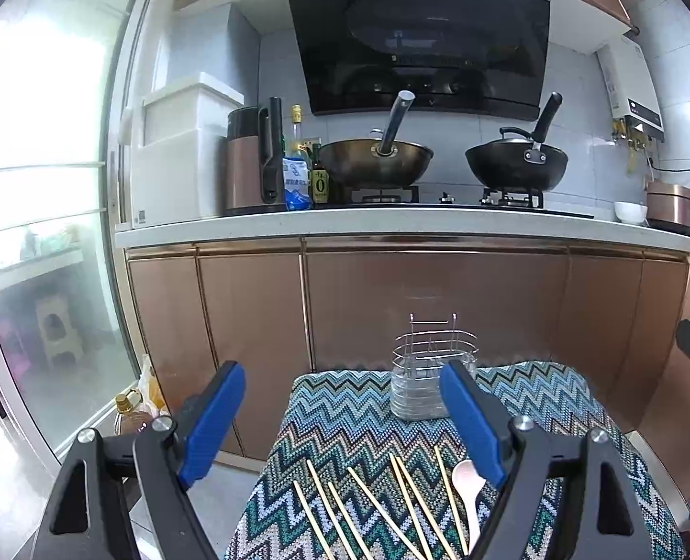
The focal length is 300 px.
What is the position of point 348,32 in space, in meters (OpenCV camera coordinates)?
(0.011, -0.775, 0.679)

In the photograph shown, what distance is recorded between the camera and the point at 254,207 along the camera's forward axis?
61.0 centimetres

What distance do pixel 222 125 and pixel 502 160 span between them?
28.51 inches

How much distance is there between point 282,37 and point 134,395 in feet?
4.844

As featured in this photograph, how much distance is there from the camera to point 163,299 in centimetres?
65.4

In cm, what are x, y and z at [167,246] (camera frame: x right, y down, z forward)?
(-42.8, -8.3, 61.3)

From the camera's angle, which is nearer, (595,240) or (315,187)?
(595,240)

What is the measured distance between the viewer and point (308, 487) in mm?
323

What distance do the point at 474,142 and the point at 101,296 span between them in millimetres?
1478

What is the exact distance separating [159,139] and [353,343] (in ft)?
2.243

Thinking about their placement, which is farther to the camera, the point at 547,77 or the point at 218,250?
the point at 547,77

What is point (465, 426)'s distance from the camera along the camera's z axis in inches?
3.38

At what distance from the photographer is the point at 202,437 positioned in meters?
0.074

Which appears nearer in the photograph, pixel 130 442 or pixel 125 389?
pixel 130 442

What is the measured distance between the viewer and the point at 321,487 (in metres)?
0.321

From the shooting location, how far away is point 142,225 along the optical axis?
611 mm

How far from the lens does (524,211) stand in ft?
1.631

